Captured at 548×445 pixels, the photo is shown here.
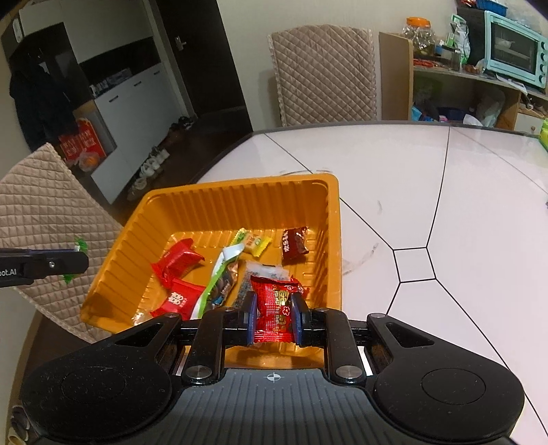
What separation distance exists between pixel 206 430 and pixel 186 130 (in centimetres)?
301.4

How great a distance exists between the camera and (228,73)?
2.407m

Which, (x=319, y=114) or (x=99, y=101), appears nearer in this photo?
(x=319, y=114)

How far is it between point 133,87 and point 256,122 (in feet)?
5.060

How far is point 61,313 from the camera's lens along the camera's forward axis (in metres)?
0.557

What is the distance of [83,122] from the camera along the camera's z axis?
148.2cm

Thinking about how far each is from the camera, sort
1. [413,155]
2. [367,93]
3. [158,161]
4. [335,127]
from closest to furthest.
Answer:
[413,155] → [335,127] → [367,93] → [158,161]

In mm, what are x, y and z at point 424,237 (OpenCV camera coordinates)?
(189, 1, 283)

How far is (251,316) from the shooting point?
0.100m

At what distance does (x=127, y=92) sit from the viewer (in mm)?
1795

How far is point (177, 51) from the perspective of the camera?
7.341ft

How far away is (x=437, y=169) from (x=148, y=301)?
487 mm

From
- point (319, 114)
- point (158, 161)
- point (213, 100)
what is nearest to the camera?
point (319, 114)

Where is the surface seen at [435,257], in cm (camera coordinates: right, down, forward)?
(19.2, 2.5, 26.1)

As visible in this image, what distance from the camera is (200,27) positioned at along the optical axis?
201.3 cm

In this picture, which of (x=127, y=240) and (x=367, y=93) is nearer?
(x=127, y=240)

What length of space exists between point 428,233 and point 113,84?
2648 mm

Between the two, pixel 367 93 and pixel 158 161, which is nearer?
pixel 367 93

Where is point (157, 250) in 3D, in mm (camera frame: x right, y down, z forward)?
(-168, 19, 342)

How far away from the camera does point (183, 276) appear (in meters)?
0.308

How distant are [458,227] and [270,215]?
25.6 cm

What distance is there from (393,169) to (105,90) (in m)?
2.472

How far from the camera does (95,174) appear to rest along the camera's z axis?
159.5cm
